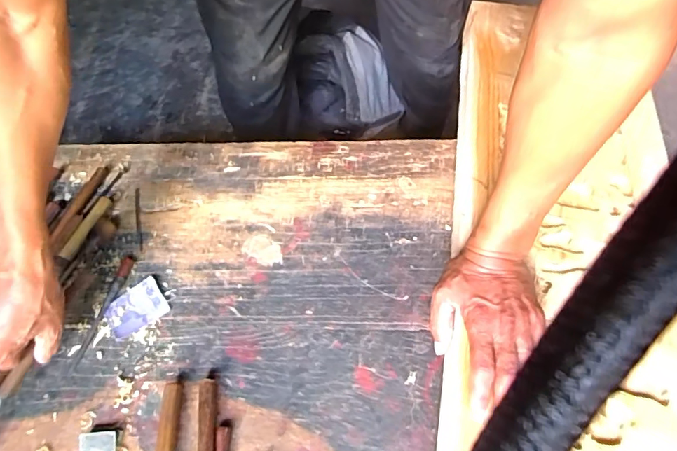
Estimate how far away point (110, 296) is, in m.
0.57
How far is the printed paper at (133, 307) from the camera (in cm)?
58.0
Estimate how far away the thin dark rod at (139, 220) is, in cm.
65.3
